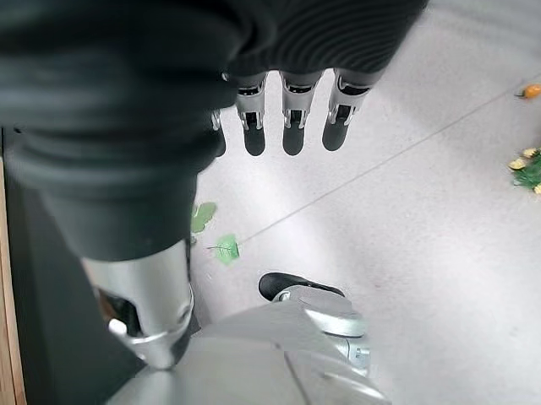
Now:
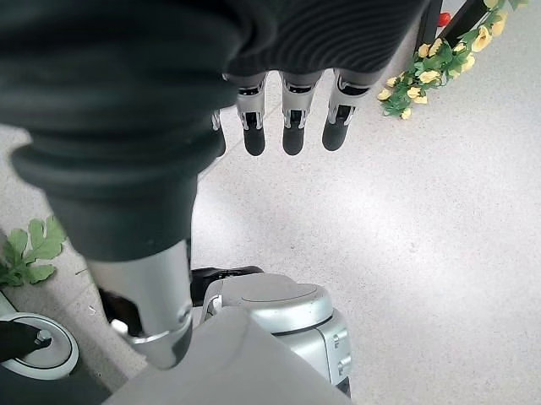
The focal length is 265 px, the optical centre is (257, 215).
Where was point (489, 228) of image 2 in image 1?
out of view
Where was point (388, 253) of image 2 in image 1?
[482, 326]
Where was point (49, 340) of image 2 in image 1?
hidden
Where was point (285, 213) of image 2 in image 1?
[378, 252]
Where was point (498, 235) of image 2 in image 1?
out of view
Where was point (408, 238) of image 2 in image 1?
[511, 318]
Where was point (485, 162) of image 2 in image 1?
out of view
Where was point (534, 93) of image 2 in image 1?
out of view
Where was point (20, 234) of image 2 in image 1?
hidden
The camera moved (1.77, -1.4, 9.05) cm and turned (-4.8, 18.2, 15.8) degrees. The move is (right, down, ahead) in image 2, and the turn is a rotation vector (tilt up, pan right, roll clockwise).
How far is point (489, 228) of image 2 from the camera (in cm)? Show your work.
Same point in image 1: out of view, so can't triangulate
Estimated depth: about 55.2 cm
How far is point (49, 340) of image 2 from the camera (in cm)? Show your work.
Same point in image 1: hidden, so can't triangulate
Estimated depth: about 46.2 cm
